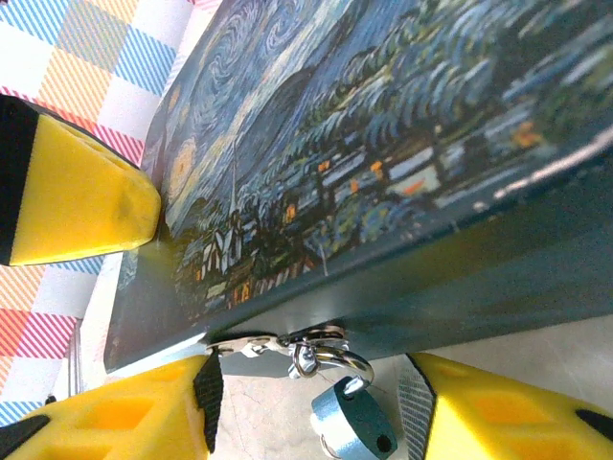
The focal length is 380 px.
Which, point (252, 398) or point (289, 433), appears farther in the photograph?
point (252, 398)

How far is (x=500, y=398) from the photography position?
7.0cm

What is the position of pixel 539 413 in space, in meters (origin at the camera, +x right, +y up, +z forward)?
(0.040, -0.031, 0.062)

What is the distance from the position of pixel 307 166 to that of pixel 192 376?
0.049 metres

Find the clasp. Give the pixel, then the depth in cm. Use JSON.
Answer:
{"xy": [287, 345], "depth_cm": 8.8}

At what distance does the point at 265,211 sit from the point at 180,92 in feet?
0.350

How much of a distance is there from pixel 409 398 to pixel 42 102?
0.711 meters

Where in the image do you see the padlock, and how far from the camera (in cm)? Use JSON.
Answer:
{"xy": [351, 433], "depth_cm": 10.8}

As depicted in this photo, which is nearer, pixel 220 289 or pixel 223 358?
pixel 220 289

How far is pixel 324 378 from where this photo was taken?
0.153m

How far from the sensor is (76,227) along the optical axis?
132mm

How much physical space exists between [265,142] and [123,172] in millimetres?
74

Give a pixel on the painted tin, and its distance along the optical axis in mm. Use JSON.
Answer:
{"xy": [402, 163], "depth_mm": 47}

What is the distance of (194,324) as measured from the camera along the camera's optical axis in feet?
0.281

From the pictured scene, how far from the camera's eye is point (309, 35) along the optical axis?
7.6cm

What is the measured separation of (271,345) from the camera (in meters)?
0.087

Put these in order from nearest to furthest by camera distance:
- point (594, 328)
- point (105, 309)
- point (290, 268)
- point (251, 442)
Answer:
1. point (290, 268)
2. point (594, 328)
3. point (251, 442)
4. point (105, 309)

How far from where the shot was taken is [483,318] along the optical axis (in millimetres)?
81

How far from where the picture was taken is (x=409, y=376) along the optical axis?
0.083 m

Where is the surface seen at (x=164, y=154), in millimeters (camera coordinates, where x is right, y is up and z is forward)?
(-55, 30, 149)
